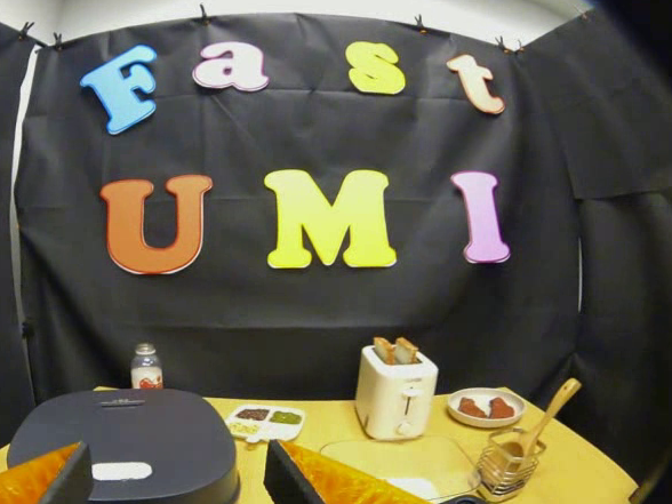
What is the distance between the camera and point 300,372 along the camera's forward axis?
89.3 cm

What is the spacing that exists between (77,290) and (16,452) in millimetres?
760

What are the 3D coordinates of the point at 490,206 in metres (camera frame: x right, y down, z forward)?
(0.468, -0.157, 1.002)

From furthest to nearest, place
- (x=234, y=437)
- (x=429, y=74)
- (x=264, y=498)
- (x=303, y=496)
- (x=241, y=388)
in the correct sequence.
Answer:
1. (x=429, y=74)
2. (x=241, y=388)
3. (x=234, y=437)
4. (x=264, y=498)
5. (x=303, y=496)

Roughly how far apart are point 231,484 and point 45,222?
94.9 cm

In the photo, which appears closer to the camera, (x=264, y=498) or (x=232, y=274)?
(x=264, y=498)

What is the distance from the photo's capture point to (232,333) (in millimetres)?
867

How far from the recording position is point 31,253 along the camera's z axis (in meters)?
0.758

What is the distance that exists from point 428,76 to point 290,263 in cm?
82.9

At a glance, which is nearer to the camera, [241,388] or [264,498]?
[264,498]

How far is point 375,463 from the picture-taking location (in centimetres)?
52.5

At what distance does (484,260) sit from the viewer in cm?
98.5

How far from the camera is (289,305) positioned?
35.73 inches

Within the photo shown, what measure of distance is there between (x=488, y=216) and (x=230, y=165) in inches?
29.02

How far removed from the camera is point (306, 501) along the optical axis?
91 mm

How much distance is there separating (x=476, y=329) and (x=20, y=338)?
131.0cm

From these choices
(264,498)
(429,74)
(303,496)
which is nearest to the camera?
(303,496)

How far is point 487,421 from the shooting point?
647 mm

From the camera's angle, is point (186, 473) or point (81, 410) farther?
point (81, 410)

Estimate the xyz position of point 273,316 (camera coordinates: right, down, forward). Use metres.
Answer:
(-0.153, 0.182, 0.895)

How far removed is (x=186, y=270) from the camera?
2.827 feet

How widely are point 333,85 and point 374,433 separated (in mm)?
1003

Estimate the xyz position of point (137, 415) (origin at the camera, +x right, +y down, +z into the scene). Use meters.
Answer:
(-0.188, 0.189, 0.292)
